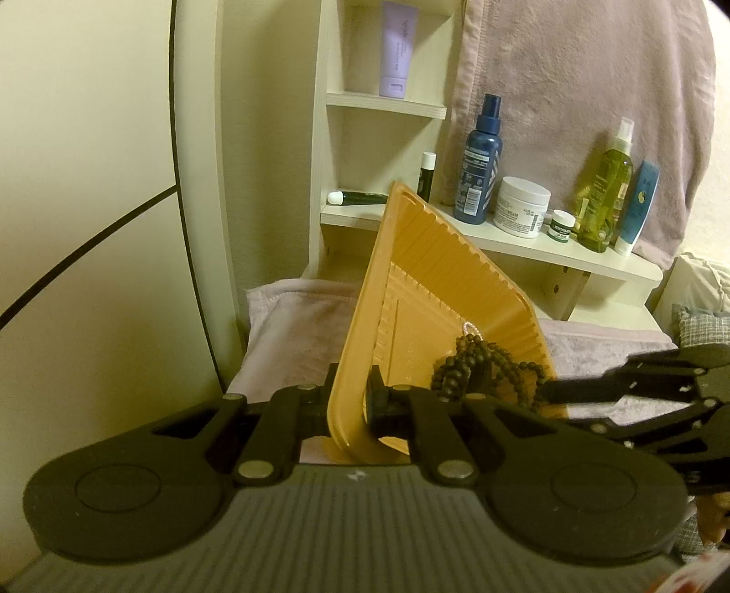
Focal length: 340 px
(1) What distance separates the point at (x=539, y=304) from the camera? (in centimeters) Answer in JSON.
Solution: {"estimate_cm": 42.8}
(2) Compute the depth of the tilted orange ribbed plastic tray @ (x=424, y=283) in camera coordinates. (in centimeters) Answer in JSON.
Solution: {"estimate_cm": 33.7}
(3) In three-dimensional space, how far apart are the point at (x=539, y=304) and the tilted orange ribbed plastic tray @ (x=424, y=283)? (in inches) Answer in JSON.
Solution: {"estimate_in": 8.3}
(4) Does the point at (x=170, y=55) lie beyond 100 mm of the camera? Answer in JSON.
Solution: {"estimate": true}
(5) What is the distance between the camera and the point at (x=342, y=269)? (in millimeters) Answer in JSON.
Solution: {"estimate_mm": 441}
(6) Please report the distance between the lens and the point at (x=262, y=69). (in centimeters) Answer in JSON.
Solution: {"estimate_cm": 35.9}
